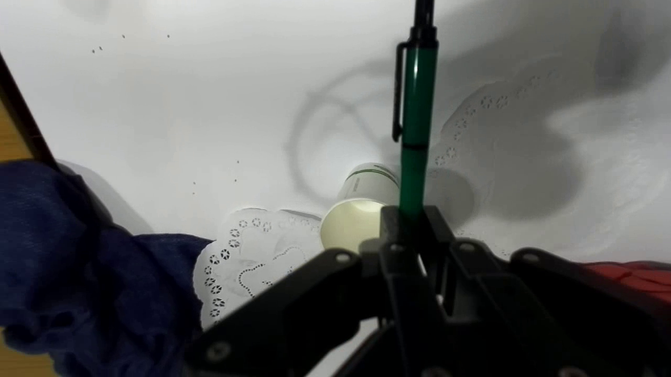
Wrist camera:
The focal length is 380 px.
<question>Is the spot at pixel (169, 36) at less than 0.8 meters from the camera? Yes or no?</question>
<answer>yes</answer>
<question>Depth reading at the pen at (419, 94)? I need it in metres.</question>
<answer>roughly 0.13 meters</answer>
<question>Depth of the spot at pixel (127, 251) from the viewer? I need it in metres.</question>
<answer>roughly 0.53 meters</answer>
<question>Tell me the depth offset from the cup at (348, 225) to the spot at pixel (139, 205). I need it in metres.</question>
<answer>roughly 0.15 meters</answer>
<question>How far does the spot at pixel (381, 193) lie from the point of view of this shot? I need it in metres.</question>
<answer>roughly 0.36 meters</answer>
<question>Depth to the spot at pixel (549, 85), please. I need it in metres.</question>
<answer>roughly 0.38 meters</answer>
